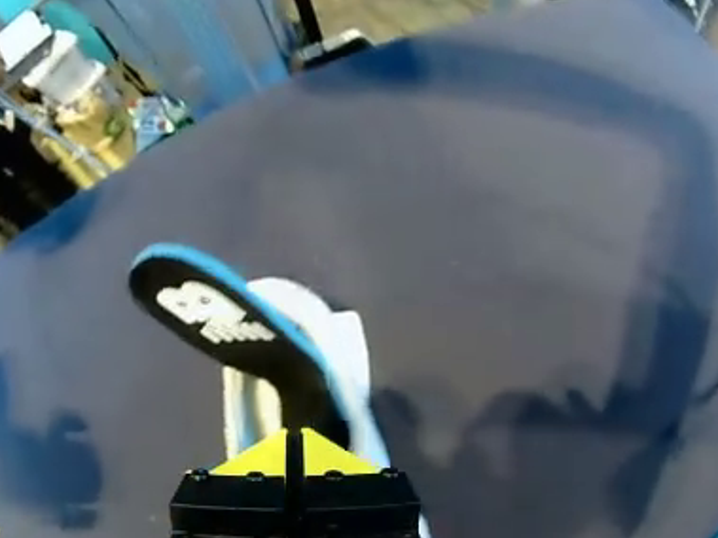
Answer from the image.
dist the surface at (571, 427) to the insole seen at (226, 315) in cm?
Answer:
Approximately 26.6 cm.
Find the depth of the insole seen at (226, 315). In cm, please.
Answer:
18.5 cm, roughly.
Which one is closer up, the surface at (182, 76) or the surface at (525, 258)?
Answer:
Should be the surface at (525, 258).
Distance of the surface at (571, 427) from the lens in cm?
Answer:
It's about 26.6 cm away.
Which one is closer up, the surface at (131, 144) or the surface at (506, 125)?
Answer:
the surface at (506, 125)
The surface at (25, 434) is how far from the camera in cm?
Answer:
Around 31.3 cm.
